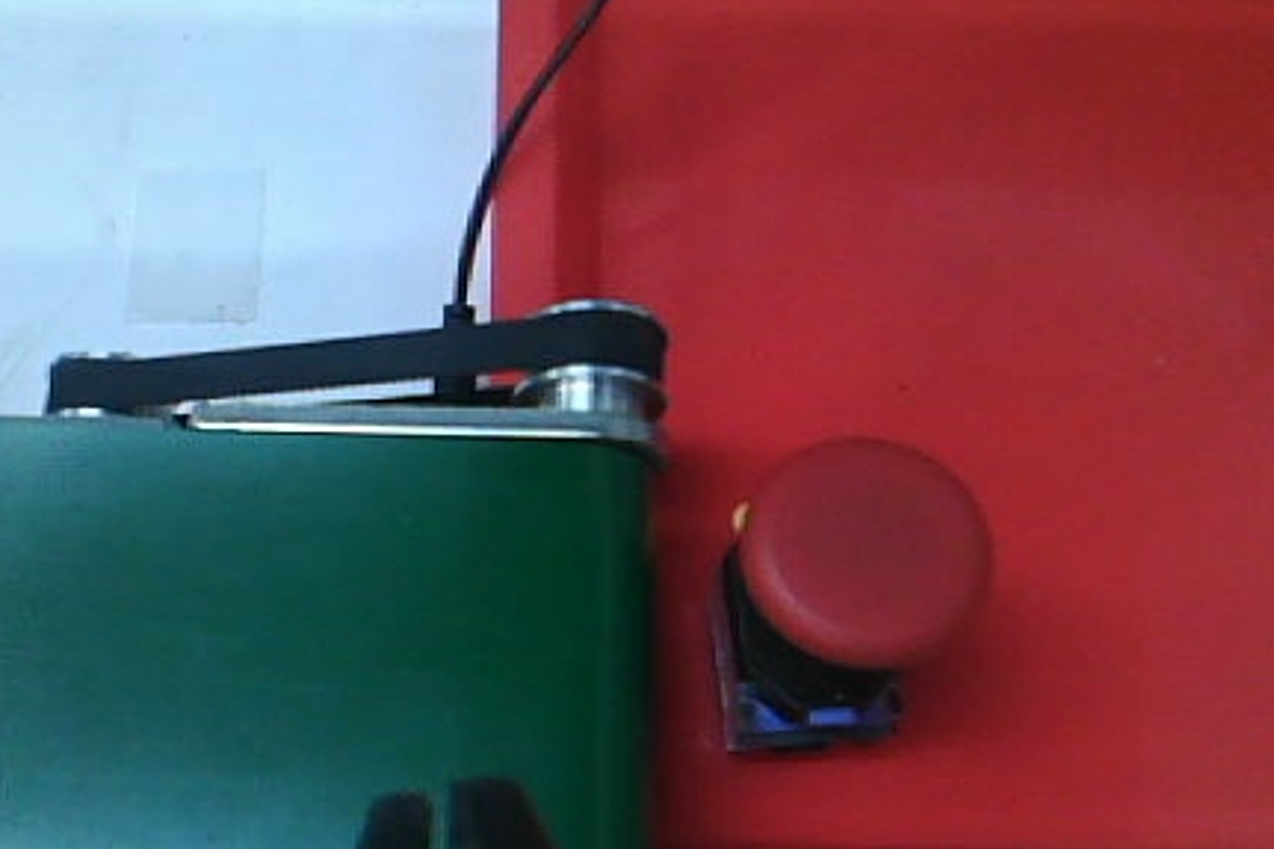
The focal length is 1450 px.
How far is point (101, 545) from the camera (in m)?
0.239
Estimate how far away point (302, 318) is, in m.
0.332
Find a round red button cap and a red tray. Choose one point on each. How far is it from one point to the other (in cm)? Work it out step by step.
Round red button cap: at (867, 554), depth: about 22.8 cm
Red tray: at (979, 143), depth: about 33.7 cm
Offset in the image plane: about 10.8 cm
Depth offset = 33.7 - 22.8 = 10.9 cm
Total distance = sqrt(offset in the image plane^2 + depth offset^2) = sqrt(10.8^2 + 10.9^2) = 15.3 cm
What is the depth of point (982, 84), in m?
0.343
